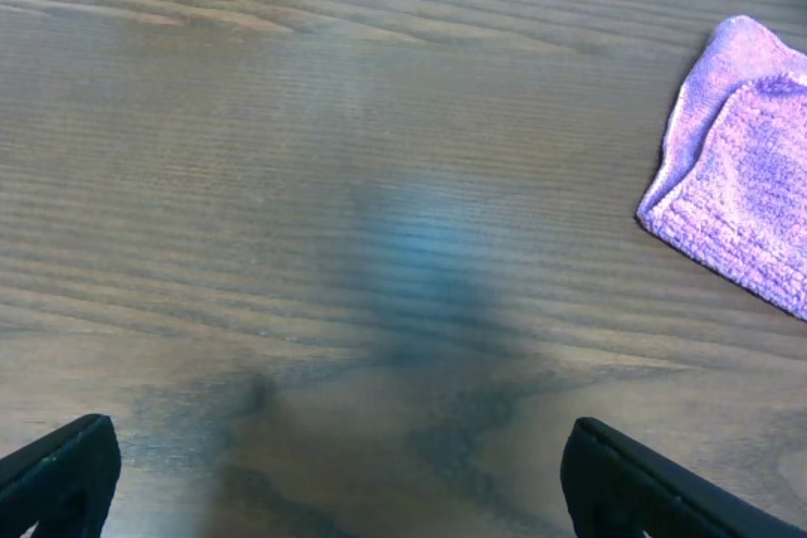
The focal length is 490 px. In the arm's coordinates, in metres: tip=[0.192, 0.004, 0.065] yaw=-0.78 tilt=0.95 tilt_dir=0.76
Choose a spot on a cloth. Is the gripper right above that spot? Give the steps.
Cloth: pixel (727, 202)
Spot straight below the gripper: (321, 480)
Offset right in the picture: about 0.186 m
Offset up in the picture: about 0.121 m
Picture right, in the arm's axes = (cos(yaw), sin(yaw)) = (cos(-0.78), sin(-0.78)) = (0.711, -0.703)
Picture up, in the arm's axes = (-sin(yaw), cos(yaw)) = (0.703, 0.711)
Move = offset right * picture right + offset up * picture up = 0.186 * (0.711, -0.703) + 0.121 * (0.703, 0.711) = (0.217, -0.045) m
Target = tip + move = (0.192, 0.004) + (0.217, -0.045) = (0.409, -0.041) m
Distance to move = sqrt(0.217^2 + (-0.045)^2) = 0.222 m
Lined up (within 0.02 m)? 0.222 >= 0.02, so no
